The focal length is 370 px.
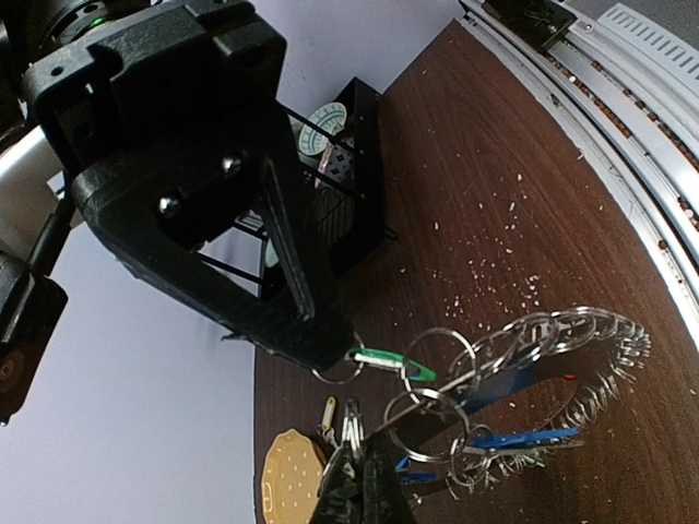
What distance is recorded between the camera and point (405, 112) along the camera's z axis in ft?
1.834

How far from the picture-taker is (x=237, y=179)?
0.327ft

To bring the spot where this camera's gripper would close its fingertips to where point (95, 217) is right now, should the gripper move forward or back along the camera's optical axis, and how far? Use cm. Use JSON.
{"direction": "back", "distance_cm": 2.0}

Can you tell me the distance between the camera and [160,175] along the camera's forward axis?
0.083 metres

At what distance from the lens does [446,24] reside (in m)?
0.550

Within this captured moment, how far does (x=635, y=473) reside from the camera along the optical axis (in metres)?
0.177

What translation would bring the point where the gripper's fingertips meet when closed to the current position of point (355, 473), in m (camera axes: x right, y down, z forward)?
(-0.002, -0.006, -0.017)

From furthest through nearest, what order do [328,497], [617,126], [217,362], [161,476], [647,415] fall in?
[217,362], [161,476], [617,126], [647,415], [328,497]

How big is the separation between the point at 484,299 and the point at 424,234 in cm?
13.0

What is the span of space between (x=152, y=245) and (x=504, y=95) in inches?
17.15

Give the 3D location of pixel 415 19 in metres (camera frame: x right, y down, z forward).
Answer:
(0.099, -0.456, 0.548)

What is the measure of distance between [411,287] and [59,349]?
62.6 centimetres

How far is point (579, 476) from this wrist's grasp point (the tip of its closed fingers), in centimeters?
21.9

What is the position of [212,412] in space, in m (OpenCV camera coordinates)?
(-0.288, 0.271, 0.642)

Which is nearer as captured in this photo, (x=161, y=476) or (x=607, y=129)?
(x=607, y=129)

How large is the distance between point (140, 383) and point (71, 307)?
206 millimetres

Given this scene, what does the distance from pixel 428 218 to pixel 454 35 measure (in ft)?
1.138

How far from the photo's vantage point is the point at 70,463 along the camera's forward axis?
0.423 meters

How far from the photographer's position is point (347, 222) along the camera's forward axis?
1.853ft

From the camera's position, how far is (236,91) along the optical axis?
87mm

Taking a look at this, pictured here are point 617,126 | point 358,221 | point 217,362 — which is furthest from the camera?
point 217,362

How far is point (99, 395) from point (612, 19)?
92.7 cm

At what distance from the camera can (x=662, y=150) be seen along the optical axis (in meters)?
0.218

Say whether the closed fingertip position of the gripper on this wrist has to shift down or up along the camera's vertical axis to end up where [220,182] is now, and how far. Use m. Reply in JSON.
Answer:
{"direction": "up", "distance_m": 0.077}

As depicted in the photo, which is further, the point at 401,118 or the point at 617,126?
the point at 401,118

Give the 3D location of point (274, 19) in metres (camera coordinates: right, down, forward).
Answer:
(-0.156, -0.462, 0.548)
